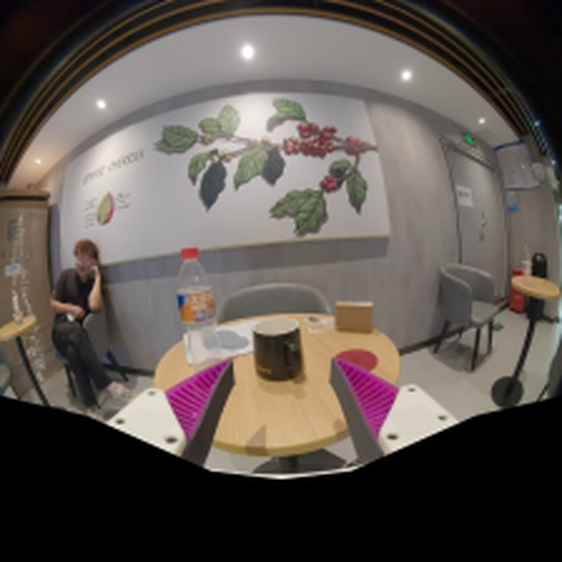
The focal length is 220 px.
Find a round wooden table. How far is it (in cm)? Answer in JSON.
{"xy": [277, 417], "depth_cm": 26.9}
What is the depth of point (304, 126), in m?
1.30
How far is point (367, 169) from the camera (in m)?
1.39
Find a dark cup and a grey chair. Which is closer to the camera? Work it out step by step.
Dark cup: at (277, 352), depth ≈ 35.5 cm
Grey chair: at (272, 302), depth ≈ 136.4 cm
Depths: 35.5 < 136.4
Closer to the camera: dark cup
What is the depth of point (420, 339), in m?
1.73
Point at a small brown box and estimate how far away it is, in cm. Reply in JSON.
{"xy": [355, 317], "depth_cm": 54.1}
